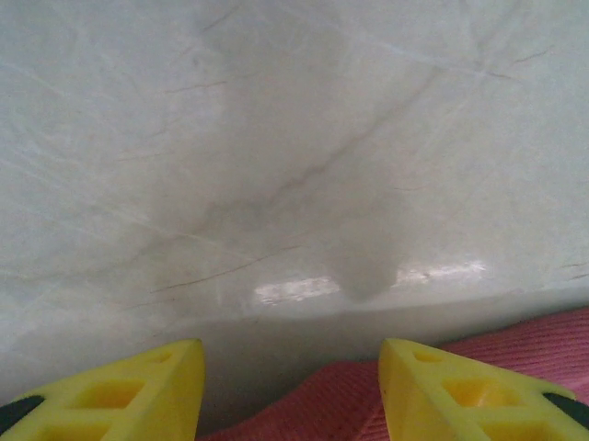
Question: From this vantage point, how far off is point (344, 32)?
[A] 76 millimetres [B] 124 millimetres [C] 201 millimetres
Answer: A

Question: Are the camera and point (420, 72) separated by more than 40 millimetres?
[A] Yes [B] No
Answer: A

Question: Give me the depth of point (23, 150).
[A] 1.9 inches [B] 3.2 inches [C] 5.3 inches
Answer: B

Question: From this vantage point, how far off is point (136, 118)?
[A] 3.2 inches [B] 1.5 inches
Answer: A

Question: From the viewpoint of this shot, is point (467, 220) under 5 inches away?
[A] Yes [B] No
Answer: A

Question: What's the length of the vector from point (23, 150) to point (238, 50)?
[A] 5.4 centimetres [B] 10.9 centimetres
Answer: A

